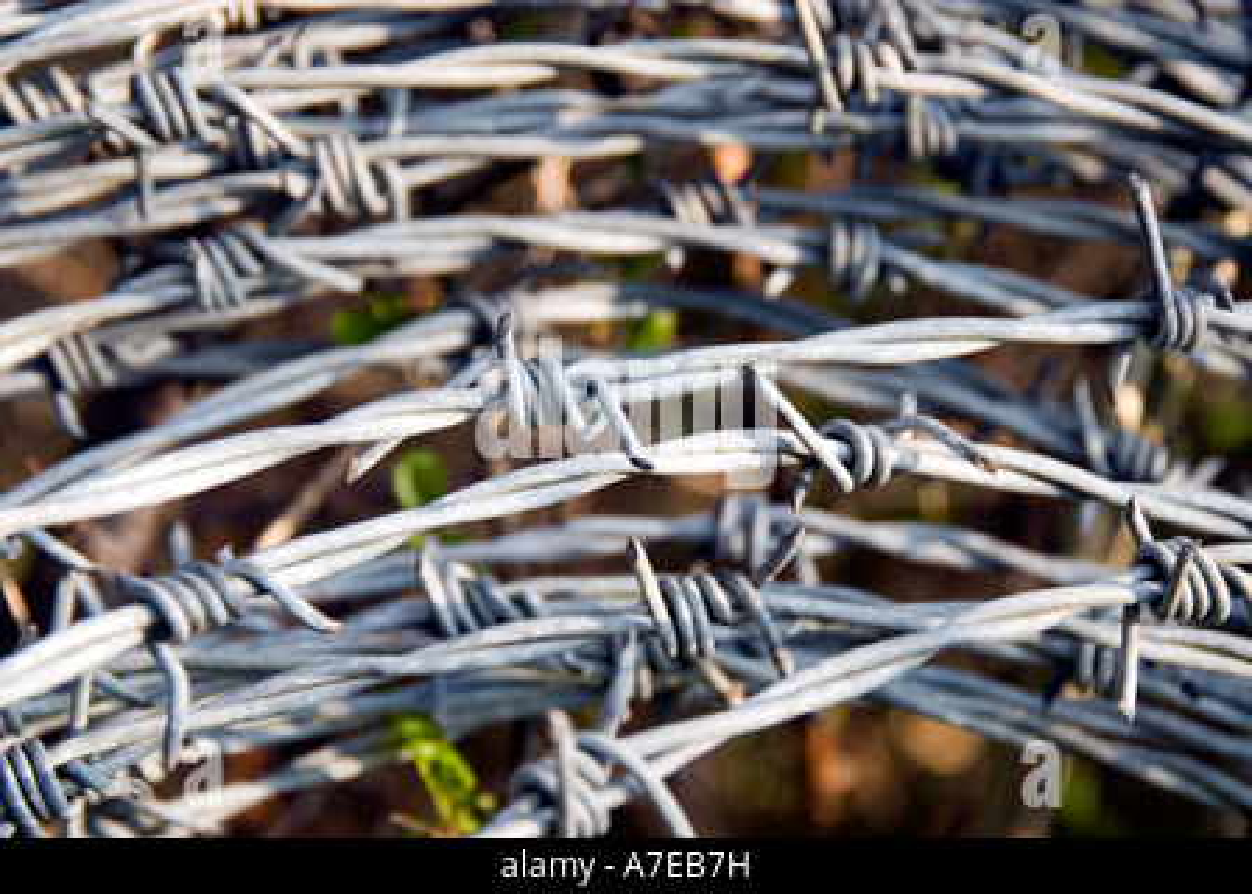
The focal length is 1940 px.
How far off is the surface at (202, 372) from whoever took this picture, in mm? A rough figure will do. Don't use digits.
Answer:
Three hundred eighty-two millimetres.
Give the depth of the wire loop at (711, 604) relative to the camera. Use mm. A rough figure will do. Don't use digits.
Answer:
Three hundred twenty millimetres.
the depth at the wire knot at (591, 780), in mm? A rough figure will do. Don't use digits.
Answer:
Two hundred ninety-four millimetres.
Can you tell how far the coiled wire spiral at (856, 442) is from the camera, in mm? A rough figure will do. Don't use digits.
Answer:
Three hundred nine millimetres.
